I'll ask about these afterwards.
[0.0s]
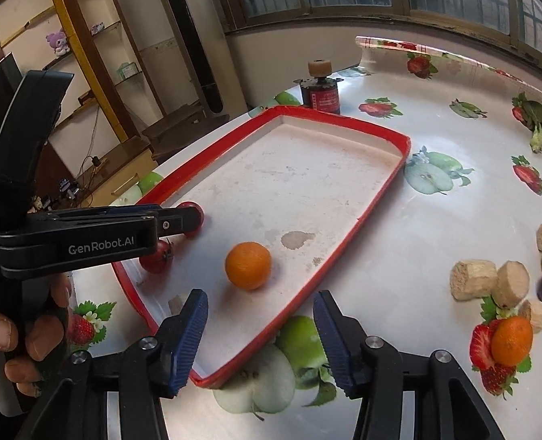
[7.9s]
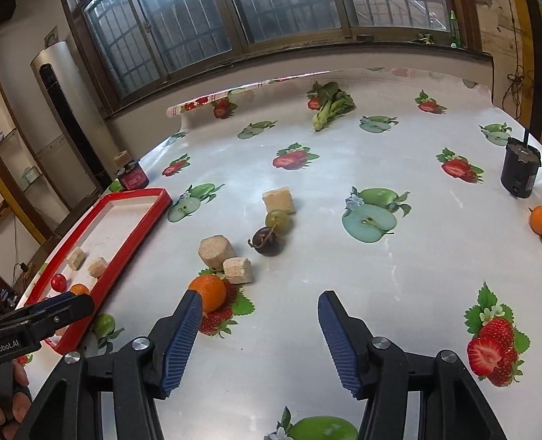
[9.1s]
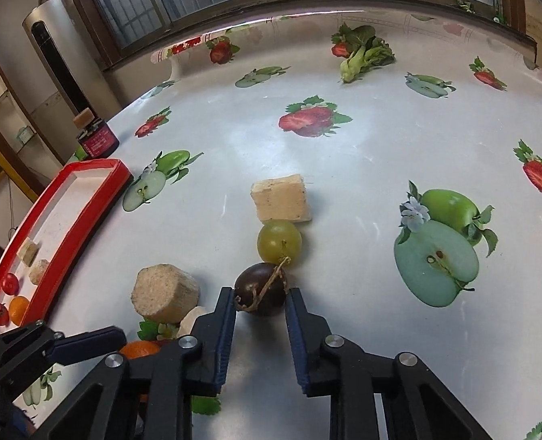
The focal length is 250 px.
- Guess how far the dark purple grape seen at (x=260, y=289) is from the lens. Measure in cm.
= 11.7
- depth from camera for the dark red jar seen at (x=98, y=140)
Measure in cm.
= 31.2
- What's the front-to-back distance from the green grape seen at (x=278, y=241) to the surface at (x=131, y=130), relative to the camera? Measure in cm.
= 24.1
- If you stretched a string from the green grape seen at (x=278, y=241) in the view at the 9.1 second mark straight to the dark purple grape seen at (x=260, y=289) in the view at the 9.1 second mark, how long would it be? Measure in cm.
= 2.9
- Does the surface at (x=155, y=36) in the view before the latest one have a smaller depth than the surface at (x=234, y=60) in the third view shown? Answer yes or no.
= No.
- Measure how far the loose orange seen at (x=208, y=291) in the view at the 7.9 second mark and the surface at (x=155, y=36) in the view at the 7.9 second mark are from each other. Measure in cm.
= 196.6
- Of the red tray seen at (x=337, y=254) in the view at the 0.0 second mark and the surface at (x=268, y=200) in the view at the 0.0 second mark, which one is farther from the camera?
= surface at (x=268, y=200) in the view at the 0.0 second mark
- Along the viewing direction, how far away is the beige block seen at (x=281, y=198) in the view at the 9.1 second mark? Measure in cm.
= 14.4
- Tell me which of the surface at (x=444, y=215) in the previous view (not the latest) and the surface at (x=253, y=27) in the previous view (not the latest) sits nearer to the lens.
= surface at (x=444, y=215) in the previous view (not the latest)
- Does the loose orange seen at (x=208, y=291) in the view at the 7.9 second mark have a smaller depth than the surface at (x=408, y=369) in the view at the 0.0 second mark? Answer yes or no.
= No.
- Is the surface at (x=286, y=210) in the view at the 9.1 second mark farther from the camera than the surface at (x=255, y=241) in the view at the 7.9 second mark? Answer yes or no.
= No.
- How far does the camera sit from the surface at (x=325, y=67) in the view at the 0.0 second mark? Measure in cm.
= 29.7
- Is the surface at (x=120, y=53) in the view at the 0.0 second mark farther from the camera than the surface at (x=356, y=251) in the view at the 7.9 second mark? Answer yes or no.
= Yes.
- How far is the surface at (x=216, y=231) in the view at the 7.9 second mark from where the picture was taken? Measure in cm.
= 30.6
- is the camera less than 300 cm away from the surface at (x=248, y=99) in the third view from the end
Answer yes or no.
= Yes.
